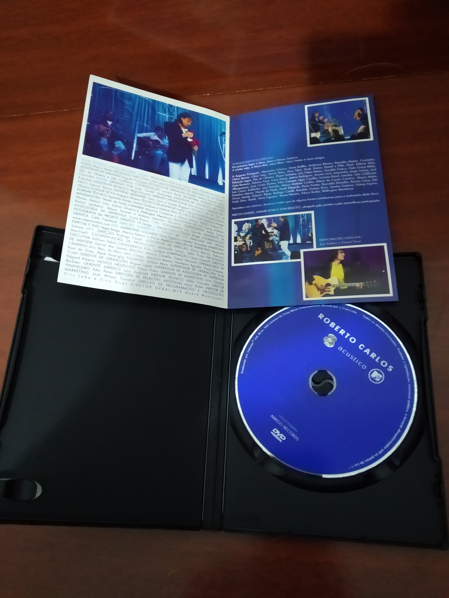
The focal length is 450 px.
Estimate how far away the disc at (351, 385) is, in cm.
30.5
